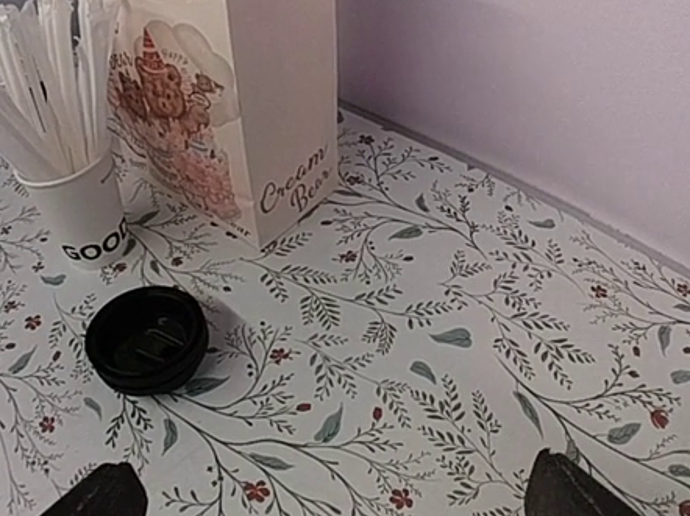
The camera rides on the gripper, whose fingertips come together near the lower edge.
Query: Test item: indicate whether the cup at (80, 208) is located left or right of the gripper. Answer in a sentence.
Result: In the photo, the cup at (80, 208) is found to the left of the gripper.
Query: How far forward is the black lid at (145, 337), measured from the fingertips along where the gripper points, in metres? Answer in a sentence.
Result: Along the gripper's pointing direction, the black lid at (145, 337) lies ahead of the fingertips by 0.245 metres.
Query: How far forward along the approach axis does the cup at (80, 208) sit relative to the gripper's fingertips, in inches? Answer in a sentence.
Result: The fingertips would draw even with the cup at (80, 208) after a forward move of 11.9 inches.
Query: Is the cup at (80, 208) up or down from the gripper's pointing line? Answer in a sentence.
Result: In the gripper's frame, pointing straight at the cup at (80, 208) requires the gripper to move down.
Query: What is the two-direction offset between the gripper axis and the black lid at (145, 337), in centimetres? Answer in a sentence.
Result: The in-plane displacement from the gripper axis to the black lid at (145, 337) amounts to 13.4 centimetres to the left and 15.4 centimetres down.
